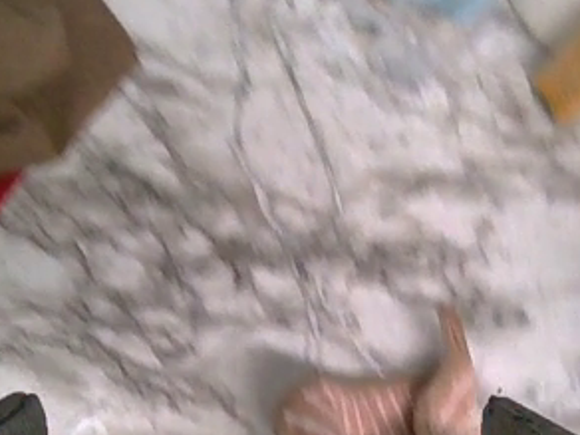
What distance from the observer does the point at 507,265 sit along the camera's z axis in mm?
498

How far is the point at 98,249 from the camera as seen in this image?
407 mm

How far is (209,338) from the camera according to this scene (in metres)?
0.402

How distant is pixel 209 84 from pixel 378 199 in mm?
125

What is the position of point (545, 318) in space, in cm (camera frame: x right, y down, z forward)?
(16.0, 6.4, 48.8)

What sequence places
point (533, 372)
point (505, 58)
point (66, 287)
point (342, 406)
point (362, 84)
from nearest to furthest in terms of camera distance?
point (342, 406) < point (66, 287) < point (533, 372) < point (362, 84) < point (505, 58)

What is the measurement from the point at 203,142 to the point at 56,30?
105 mm

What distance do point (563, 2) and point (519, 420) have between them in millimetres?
528

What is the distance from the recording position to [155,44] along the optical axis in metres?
0.487

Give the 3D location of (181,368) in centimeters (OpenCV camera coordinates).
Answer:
(-5.5, 7.7, 38.9)

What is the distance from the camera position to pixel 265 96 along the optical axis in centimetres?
49.8

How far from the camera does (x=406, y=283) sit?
0.462m

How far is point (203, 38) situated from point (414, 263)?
192 mm

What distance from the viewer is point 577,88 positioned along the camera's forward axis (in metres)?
0.560

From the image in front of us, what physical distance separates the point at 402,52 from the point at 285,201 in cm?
16.4

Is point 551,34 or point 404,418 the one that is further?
point 551,34

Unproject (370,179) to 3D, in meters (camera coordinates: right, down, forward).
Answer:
(0.050, -0.022, 0.493)

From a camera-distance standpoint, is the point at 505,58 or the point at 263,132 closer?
the point at 263,132

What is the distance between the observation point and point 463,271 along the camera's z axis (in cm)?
48.1

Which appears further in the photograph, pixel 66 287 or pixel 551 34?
pixel 551 34

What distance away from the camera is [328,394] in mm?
360

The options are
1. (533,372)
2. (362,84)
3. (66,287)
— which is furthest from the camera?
(362,84)

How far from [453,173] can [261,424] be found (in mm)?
224
